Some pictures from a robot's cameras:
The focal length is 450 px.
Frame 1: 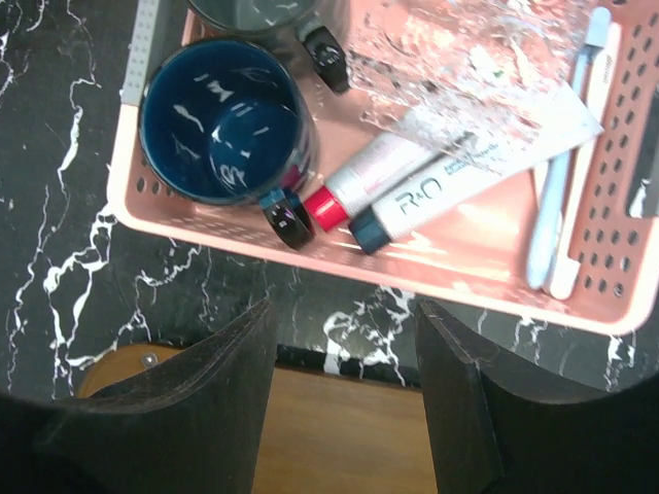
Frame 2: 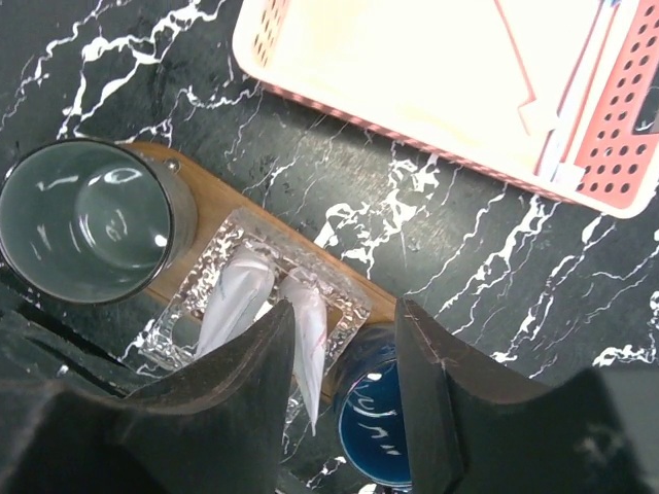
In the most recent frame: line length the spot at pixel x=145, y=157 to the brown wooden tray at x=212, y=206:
8.5 centimeters.
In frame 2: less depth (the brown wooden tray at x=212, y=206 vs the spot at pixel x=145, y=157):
The spot at pixel x=145, y=157.
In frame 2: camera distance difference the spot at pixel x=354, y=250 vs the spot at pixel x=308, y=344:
17.2 centimeters.
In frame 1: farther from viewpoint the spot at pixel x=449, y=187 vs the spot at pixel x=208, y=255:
The spot at pixel x=208, y=255.
